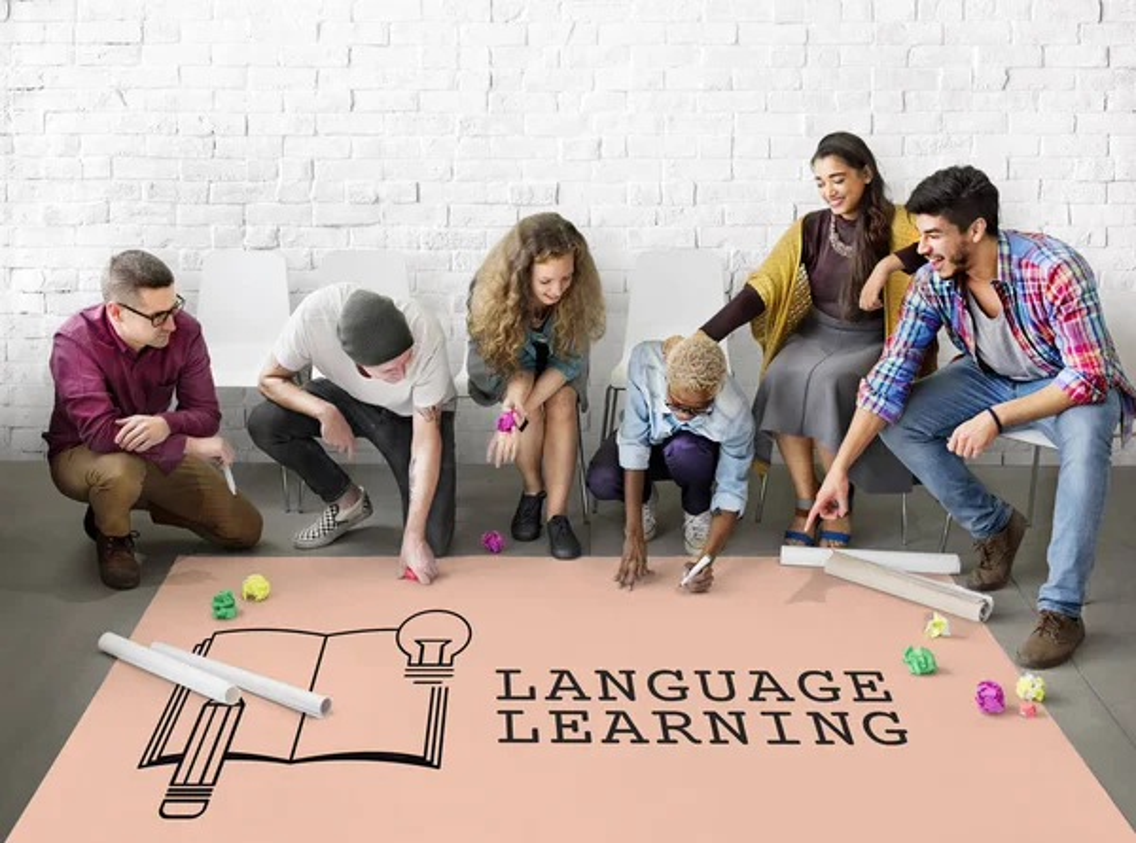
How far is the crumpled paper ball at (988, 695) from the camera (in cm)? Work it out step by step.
Edge pixels: (990, 680), (990, 714)
Real size ~ 7.8 cm
Size in the image = 714 - 680 = 34 px
Focal length ~ 1330 px
Distance from the camera = focal length * real size / size in the image = 1330 * 7.8 / 34 = 305.1 cm
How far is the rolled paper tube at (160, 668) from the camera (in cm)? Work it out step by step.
Edge pixels: (99, 638), (239, 699)
Real size ~ 35.3 cm
Size in the image = sqrt((239 - 99)**2 + (699 - 638)**2) = 153 px
Distance from the camera = focal length * real size / size in the image = 1330 * 35.3 / 153 = 306.9 cm
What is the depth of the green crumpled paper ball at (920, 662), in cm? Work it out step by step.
Edge pixels: (902, 660), (936, 661)
Real size ~ 8.1 cm
Size in the image = sqrt((936 - 902)**2 + (661 - 660)**2) = 34 px
Distance from the camera = focal length * real size / size in the image = 1330 * 8.1 / 34 = 316.9 cm
